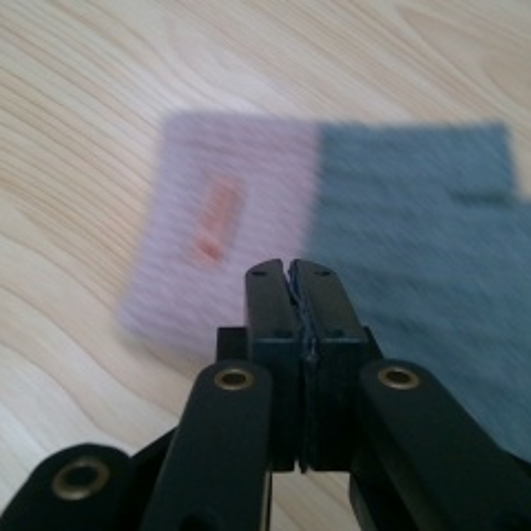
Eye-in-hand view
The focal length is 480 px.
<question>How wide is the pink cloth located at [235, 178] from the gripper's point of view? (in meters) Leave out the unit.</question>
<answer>0.054</answer>
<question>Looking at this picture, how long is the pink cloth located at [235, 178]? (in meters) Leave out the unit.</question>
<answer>0.088</answer>
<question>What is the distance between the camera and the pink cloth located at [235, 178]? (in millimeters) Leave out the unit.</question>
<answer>173</answer>
